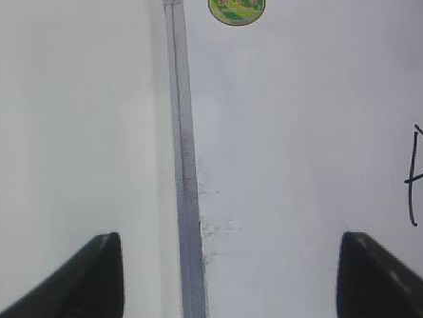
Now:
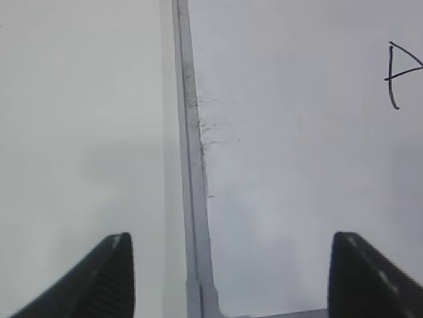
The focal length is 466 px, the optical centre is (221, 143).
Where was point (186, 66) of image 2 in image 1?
[185, 135]
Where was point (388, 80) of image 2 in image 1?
[408, 183]
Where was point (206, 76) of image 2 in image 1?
[208, 155]
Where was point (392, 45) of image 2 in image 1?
[417, 130]
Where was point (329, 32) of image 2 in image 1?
[349, 102]
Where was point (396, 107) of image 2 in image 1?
[414, 222]
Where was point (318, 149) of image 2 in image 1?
[328, 273]
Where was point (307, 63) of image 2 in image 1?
[322, 147]
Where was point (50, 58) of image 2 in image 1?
[20, 102]
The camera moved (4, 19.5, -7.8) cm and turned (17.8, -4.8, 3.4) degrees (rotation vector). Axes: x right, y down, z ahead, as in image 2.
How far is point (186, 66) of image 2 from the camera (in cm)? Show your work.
Same point in image 1: (185, 135)
Lens distortion: small
With the camera's turn undone = (185, 135) rotated by (-17.8, 4.8, -3.4) degrees = (228, 285)
Disparity in y = 285 - 66 = 219 px
Pixels from centre = 285 - 143 = 142 px
Depth = (focal length * move down - pixels from centre * move ahead) / disparity = (466 * 19.5 - 142 * (-7.8)) / 219 = (9087 - (-1107.6)) / 219 = 10194.6 / 219 = 46.6 cm
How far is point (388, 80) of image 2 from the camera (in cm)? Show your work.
Same point in image 1: (408, 183)
Lens distortion: small
With the camera's turn undone = (408, 183) rotated by (-17.8, 4.8, -3.4) degrees = (479, 329)
Disparity in y = 329 - 80 = 249 px
Pixels from centre = 329 - 143 = 186 px
Depth = (focal length * move down - pixels from centre * move ahead) / disparity = (466 * 19.5 - 186 * (-7.8)) / 249 = (9087 - (-1450.8)) / 249 = 10537.8 / 249 = 42.3 cm
